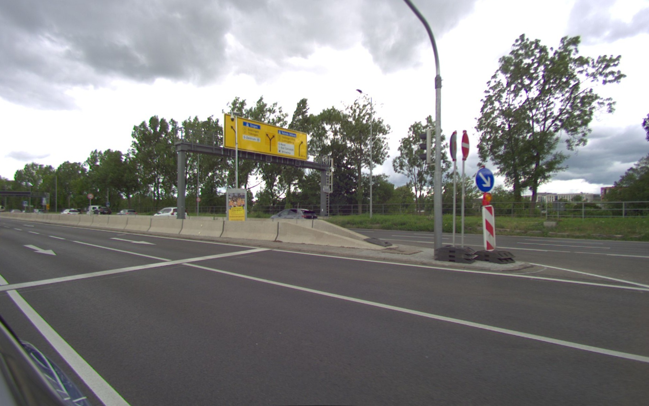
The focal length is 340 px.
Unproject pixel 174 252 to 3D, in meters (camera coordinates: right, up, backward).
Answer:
(-5.66, -1.92, -13.15)

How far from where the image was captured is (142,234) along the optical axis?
20009mm

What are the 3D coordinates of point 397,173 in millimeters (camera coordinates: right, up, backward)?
(8396, 2980, -36193)

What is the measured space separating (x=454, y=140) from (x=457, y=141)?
0.21ft

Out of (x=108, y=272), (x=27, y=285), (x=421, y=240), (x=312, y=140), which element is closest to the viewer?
(x=27, y=285)

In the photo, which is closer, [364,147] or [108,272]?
[108,272]

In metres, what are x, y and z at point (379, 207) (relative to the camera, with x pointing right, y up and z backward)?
(7.52, -0.72, -42.59)

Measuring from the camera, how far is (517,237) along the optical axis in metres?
21.2

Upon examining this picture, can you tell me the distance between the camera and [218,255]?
11.9 meters

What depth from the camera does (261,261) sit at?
10.4 metres

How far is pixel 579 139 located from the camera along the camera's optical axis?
28.9 metres

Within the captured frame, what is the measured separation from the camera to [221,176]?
6431 centimetres

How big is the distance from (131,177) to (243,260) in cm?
6563

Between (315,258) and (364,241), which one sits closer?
(315,258)

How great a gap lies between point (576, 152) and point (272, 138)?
2607 centimetres

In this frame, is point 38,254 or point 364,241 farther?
point 38,254

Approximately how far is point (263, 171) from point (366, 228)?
84.8ft

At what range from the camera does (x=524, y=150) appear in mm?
27622

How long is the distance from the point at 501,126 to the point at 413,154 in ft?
31.6

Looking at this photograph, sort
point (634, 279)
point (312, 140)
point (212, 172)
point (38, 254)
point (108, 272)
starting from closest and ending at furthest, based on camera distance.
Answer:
1. point (634, 279)
2. point (108, 272)
3. point (38, 254)
4. point (312, 140)
5. point (212, 172)

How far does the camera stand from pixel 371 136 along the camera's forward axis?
37.2m

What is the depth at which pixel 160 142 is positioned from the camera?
227ft

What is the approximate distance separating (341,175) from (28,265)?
33.1 meters
